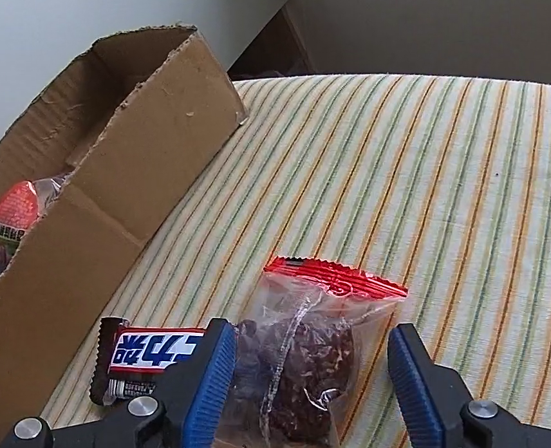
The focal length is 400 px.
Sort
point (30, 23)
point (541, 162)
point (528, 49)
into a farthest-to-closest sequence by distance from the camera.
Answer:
point (528, 49), point (30, 23), point (541, 162)

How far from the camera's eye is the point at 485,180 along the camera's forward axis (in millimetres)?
141

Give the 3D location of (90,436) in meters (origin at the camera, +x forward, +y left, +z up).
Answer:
(0.067, 0.039, -0.043)

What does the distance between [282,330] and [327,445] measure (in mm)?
38

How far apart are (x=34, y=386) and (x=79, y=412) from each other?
0.029 metres

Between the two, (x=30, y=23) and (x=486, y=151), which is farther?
(x=30, y=23)

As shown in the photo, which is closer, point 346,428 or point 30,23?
point 346,428

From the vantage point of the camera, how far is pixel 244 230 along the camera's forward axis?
17.9 centimetres

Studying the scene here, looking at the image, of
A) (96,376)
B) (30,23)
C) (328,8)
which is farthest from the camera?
(328,8)

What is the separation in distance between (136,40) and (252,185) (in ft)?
0.481

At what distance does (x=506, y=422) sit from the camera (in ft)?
0.205

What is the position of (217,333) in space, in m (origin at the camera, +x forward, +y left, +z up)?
(0.104, 0.016, -0.029)

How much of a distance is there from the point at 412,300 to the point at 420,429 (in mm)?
60

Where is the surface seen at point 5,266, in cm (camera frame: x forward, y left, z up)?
(15.5, 12.8, -1.9)

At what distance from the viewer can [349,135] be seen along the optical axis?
0.184m

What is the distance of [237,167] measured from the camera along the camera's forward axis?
20.6cm

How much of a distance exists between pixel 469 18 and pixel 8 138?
614 millimetres

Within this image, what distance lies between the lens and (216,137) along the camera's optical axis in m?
0.216

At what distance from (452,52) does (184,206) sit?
56.7cm

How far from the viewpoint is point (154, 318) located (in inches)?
6.84

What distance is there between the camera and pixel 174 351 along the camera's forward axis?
138mm

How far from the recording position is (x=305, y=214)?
17.0 centimetres

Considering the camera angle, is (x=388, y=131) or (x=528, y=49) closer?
(x=388, y=131)
